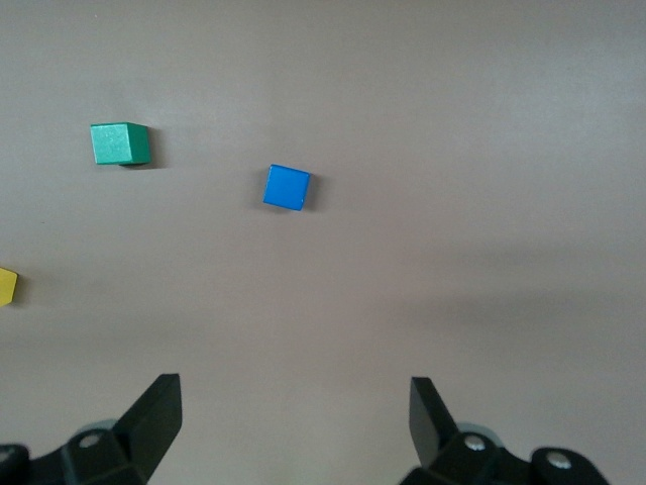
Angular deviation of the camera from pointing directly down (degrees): 10 deg
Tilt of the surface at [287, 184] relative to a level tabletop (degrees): 3 deg
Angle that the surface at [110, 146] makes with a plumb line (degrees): 89 deg
